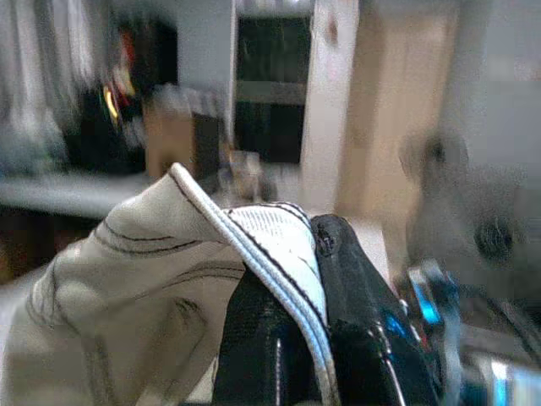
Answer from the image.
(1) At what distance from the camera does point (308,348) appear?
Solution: ~6 centimeters
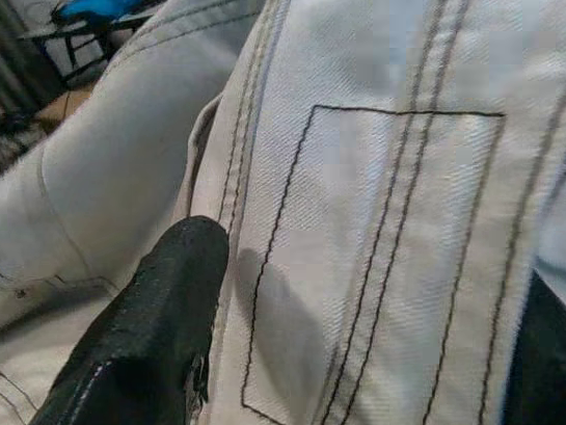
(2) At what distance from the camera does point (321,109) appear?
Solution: ~10 centimeters
